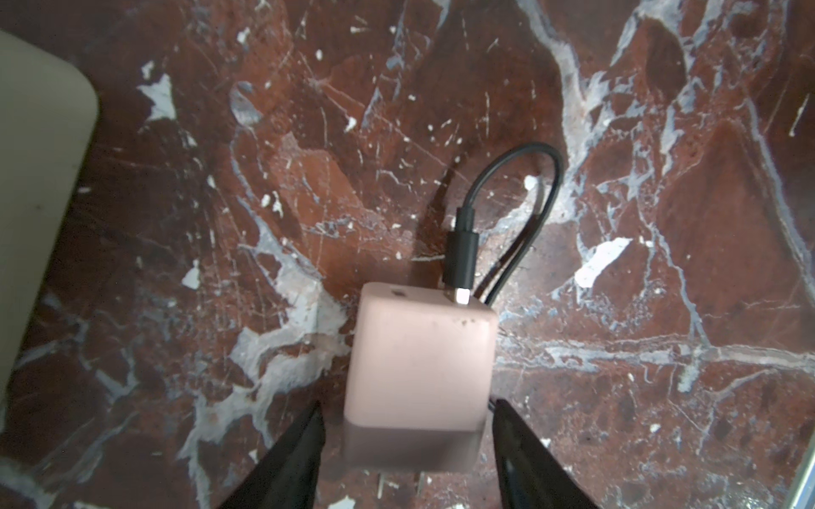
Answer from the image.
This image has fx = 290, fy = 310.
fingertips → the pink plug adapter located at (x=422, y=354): 2.9 centimeters
